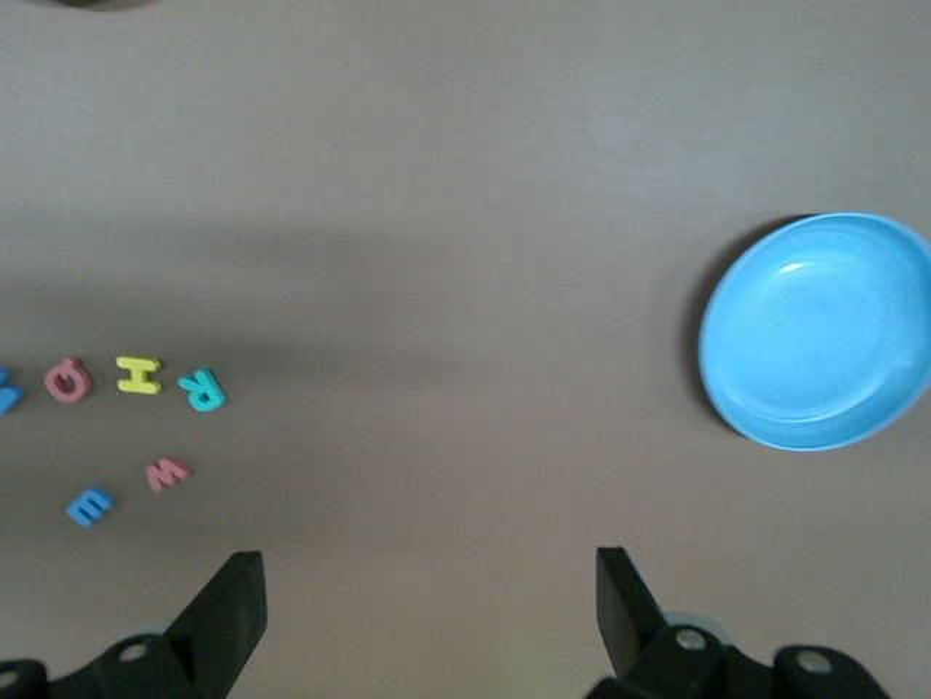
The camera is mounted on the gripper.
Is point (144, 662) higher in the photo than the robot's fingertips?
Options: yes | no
no

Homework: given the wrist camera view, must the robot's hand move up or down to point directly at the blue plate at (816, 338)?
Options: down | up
up

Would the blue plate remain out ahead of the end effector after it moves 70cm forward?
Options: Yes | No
No

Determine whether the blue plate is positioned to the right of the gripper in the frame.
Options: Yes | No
Yes

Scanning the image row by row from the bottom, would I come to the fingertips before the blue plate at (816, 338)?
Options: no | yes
yes

